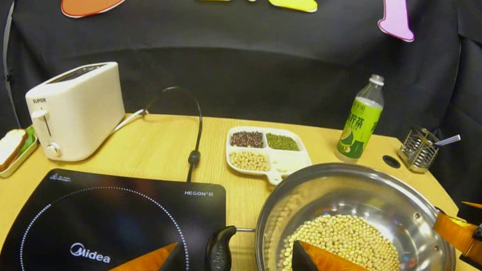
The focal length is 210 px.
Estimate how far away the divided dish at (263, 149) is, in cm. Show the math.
True size ≈ 15.0 cm
Edge pixels: (225, 149), (311, 162)
Size in the image = √((311 − 225)² + (162 − 149)²) = 87 px
Distance from the camera = focal length × true size ÷ size in the image = 210 × 15.0 ÷ 87 = 36.2 cm
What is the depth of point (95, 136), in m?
0.321
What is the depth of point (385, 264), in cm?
17.8
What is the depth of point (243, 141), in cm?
39.2
